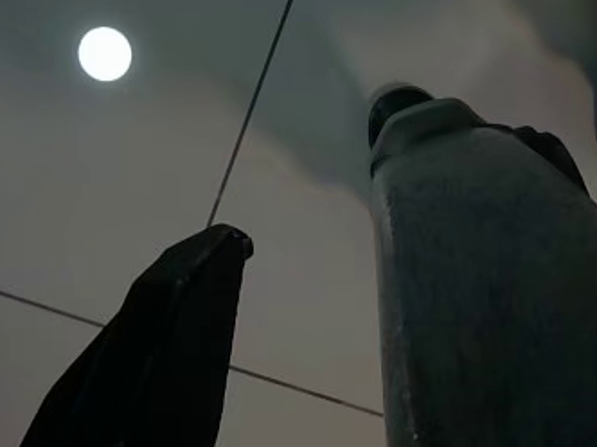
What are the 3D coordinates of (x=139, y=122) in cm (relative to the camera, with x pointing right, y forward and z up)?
(-13.2, 63.0, 8.6)

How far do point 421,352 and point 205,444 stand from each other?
1.95 inches

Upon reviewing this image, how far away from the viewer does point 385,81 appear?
0.612 metres

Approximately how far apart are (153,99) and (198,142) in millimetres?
52

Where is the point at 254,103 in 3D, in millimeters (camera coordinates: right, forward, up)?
(-36, 620, 103)

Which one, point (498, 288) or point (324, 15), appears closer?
point (498, 288)

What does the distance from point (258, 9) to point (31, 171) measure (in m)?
0.239

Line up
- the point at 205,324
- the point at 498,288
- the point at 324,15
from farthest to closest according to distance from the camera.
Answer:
the point at 324,15 → the point at 498,288 → the point at 205,324

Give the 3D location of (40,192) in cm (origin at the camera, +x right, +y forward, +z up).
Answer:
(-21.9, 65.4, 2.8)

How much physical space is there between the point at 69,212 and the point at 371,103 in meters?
0.278

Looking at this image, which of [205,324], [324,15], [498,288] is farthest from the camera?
[324,15]

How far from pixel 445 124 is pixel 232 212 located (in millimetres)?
378

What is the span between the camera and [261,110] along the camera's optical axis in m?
0.623

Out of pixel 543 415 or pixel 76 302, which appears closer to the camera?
pixel 543 415

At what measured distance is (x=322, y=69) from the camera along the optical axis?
2.003 feet

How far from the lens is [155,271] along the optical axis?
95 millimetres

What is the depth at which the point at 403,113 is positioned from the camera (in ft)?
1.030

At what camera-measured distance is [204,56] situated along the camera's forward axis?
2.003ft

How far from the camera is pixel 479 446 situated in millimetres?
110

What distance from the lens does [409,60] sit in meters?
0.606

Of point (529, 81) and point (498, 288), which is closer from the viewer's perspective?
point (498, 288)

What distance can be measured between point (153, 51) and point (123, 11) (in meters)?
0.040

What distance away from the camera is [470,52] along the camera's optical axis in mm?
603
